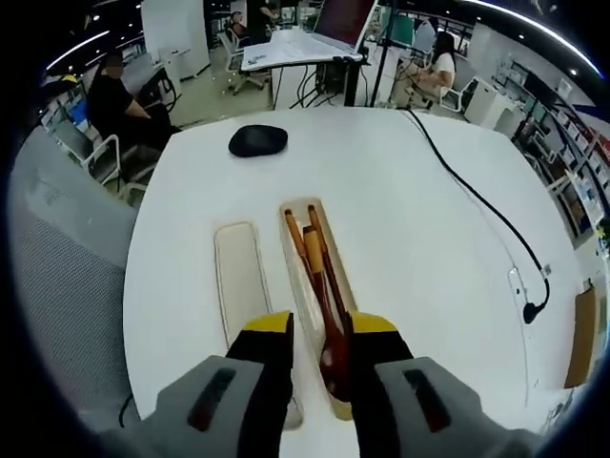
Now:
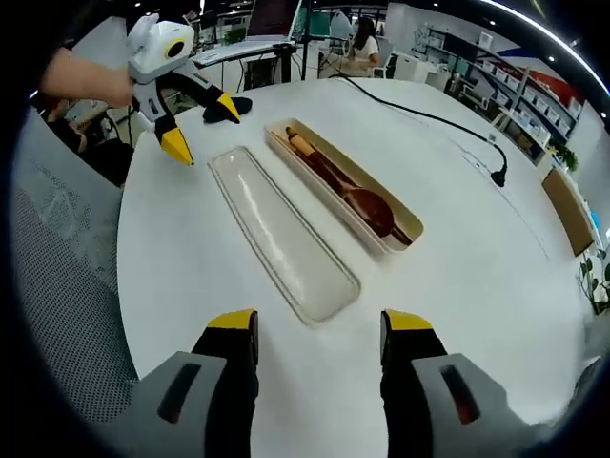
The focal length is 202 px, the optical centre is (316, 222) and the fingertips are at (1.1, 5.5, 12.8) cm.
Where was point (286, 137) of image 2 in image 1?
[301, 228]
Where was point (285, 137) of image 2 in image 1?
[300, 227]
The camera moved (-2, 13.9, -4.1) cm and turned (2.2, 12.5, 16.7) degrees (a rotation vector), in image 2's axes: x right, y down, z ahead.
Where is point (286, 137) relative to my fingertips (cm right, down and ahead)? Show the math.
Same point in image 1: (301, 228)
Lens distortion: small
Without the rotation = (301, 228) rotated by (-2.2, -12.5, -16.7) degrees = (259, 247)
Parallax in y = 247 − 137 = 110 px
Pixels from centre = 247 − 222 = 25 px
Depth = (focal length × move down − pixels from centre × move ahead) ÷ parallax = (202 × 13.9 − 25 × (-4.1)) ÷ 110 = (2807.8 − (-102.5)) ÷ 110 = 2910.3 ÷ 110 = 26.5 cm
Right of the camera ≈ -4.2 cm
Down from the camera ≈ -11.9 cm
Offset = (right, down, depth) − fingertips = (-4.2, -11.9, 26.5) − (1.1, 5.5, 12.8) = (-5.3, -17.4, 13.7) cm
Is that point where the fingertips would close? no
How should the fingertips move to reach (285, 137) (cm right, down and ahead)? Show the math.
Same point in image 1: (300, 227)
Lens distortion: small
Without the rotation = (300, 227) rotated by (-2.2, -12.5, -16.7) degrees = (258, 246)
Parallax in y = 246 − 137 = 109 px
Pixels from centre = 246 − 222 = 24 px
Depth = (focal length × move down − pixels from centre × move ahead) ÷ parallax = (202 × 13.9 − 24 × (-4.1)) ÷ 109 = (2807.8 − (-98.4)) ÷ 109 = 2906.2 ÷ 109 = 26.7 cm
Right of the camera ≈ -4.4 cm
Down from the camera ≈ -12.0 cm
Offset = (right, down, depth) − fingertips = (-4.4, -12.0, 26.7) − (1.1, 5.5, 12.8) = (-5.5, -17.5, 13.9) cm
Is that point where the fingertips would close? no
